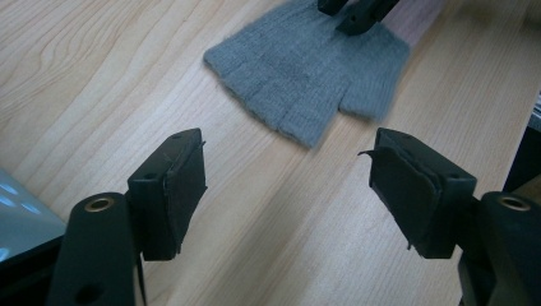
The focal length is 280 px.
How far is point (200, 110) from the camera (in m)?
0.17
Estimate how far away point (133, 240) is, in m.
0.06
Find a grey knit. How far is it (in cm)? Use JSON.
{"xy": [301, 72], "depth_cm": 17.8}
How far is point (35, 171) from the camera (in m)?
0.15
